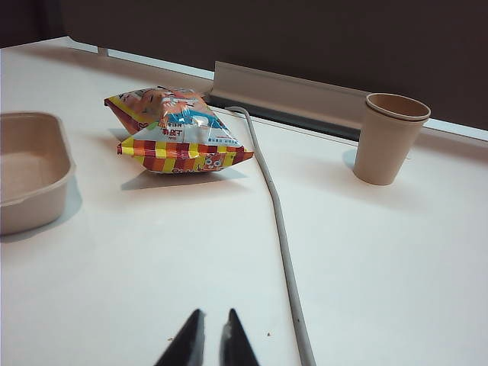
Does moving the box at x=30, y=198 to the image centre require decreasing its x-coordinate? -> no
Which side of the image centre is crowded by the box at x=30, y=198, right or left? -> left
